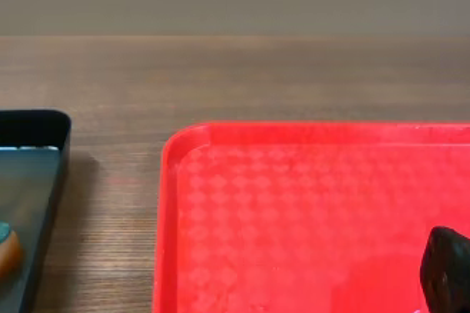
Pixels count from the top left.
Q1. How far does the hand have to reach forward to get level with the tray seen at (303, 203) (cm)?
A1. 20 centimetres

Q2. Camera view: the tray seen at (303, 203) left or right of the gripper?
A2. Right

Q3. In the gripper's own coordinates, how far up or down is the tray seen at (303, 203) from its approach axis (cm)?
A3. Down 16 centimetres

